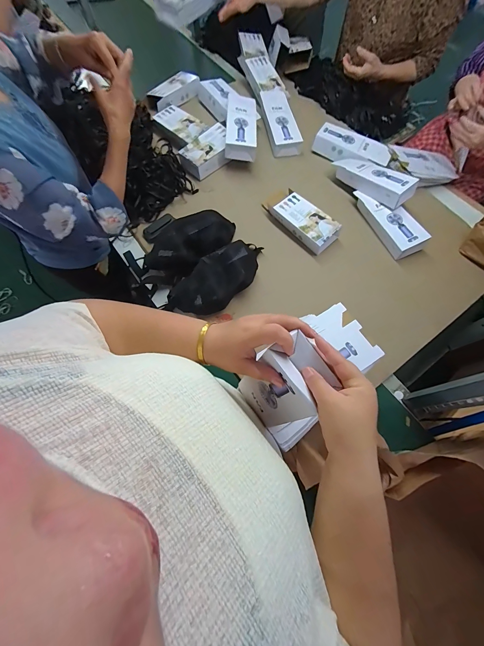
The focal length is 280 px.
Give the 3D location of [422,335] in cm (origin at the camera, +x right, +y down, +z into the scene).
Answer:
(45.8, 3.1, 72.2)

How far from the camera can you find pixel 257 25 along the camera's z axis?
1.074 m

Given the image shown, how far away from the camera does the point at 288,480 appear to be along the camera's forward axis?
1.004 ft

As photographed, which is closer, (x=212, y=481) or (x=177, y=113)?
(x=212, y=481)

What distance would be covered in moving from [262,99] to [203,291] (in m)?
0.752

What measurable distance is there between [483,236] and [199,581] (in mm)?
966

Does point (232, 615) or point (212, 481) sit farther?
point (212, 481)

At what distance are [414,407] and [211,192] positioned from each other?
32.63 inches

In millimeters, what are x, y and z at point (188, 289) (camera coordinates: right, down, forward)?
(-136, -86, 726)

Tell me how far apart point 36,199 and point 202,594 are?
0.630 meters

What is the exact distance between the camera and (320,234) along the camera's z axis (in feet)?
2.603

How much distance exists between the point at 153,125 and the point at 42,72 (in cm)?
43.9

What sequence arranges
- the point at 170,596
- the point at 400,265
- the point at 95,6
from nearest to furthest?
the point at 170,596 → the point at 400,265 → the point at 95,6

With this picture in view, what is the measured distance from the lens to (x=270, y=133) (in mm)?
944

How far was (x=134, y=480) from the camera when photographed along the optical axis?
0.234 metres

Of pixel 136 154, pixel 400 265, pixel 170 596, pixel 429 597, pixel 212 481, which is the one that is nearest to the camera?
pixel 170 596

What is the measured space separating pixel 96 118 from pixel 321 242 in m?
0.781

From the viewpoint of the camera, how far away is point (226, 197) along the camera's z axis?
911mm

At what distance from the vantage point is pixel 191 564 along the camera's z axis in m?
0.211

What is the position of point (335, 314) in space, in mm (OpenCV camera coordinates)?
(204, -18, 619)

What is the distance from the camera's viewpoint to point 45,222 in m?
0.560

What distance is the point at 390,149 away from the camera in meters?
0.905

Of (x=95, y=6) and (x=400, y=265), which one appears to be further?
(x=95, y=6)
